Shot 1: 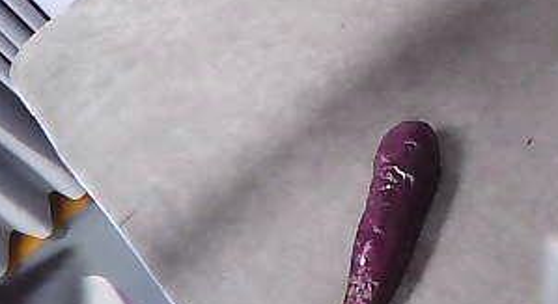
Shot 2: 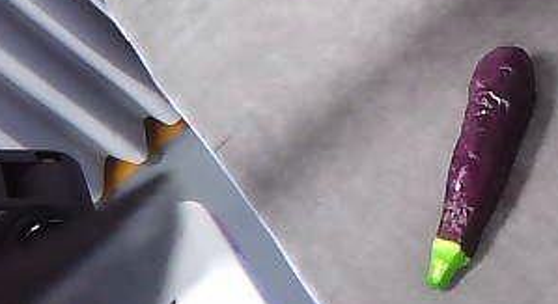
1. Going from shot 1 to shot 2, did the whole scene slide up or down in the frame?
up
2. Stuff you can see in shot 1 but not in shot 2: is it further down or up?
up
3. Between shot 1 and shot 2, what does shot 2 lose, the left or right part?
right
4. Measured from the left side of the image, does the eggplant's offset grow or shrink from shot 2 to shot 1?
shrink
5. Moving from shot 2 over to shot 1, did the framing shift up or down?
up
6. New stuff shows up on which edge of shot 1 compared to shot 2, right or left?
right
